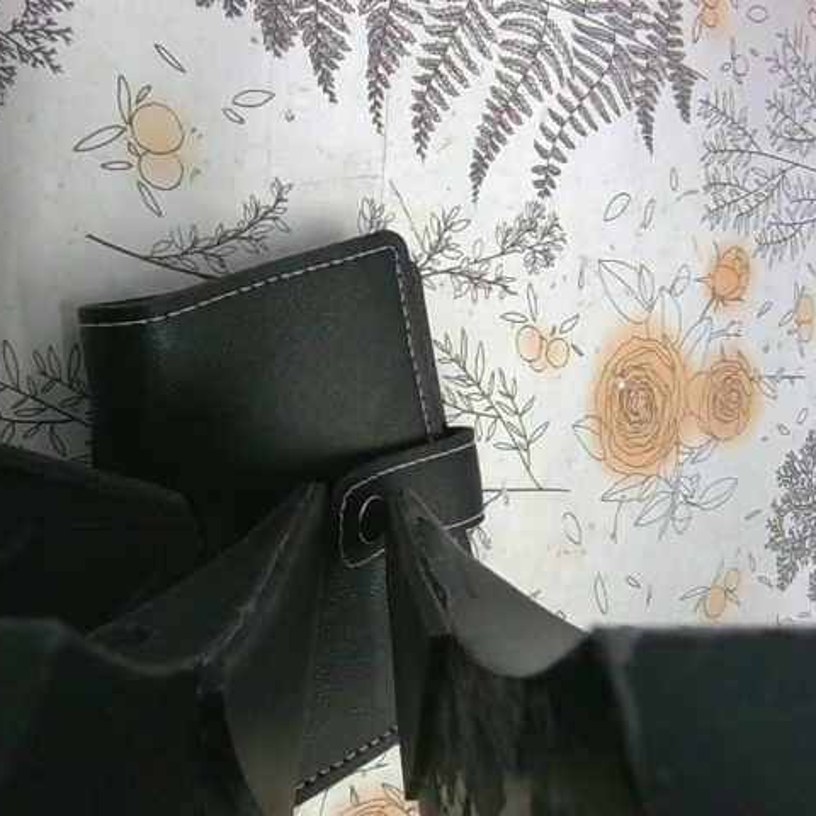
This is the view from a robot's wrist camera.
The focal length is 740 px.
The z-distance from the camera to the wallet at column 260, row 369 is 13.7 cm.
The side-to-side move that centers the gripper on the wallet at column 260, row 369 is 1.6 cm left.
